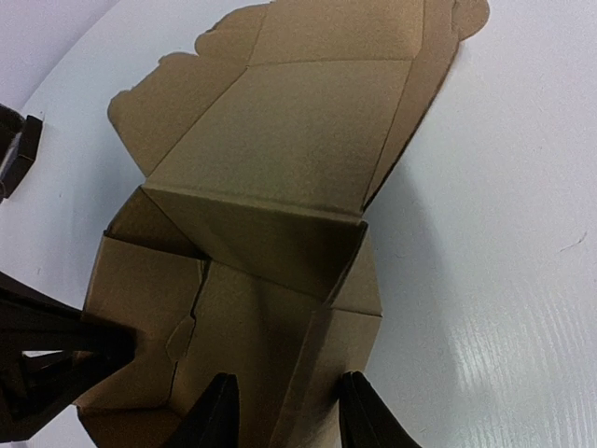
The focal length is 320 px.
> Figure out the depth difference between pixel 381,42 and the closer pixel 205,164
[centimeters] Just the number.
2
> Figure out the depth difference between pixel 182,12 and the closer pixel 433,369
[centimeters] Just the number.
16
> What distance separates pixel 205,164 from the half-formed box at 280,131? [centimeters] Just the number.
3
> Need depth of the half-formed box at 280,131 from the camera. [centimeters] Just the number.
12
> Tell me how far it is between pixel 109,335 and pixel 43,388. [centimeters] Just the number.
4
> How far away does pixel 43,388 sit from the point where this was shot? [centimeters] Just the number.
10
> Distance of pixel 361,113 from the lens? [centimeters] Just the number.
12
